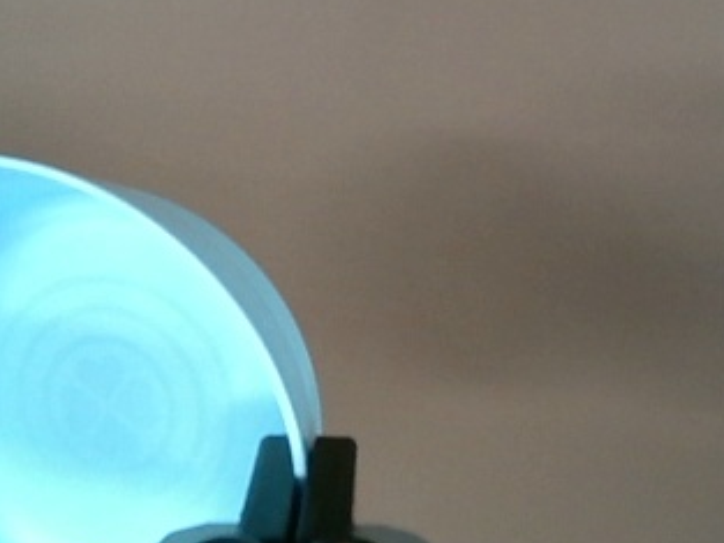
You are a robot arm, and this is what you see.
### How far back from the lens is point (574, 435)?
19.0 in

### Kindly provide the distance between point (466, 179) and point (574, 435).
6.0 in

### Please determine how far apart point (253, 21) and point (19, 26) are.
4.7 in

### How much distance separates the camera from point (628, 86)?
16.4 in

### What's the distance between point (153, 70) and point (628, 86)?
9.1 in

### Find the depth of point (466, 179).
17.3 in

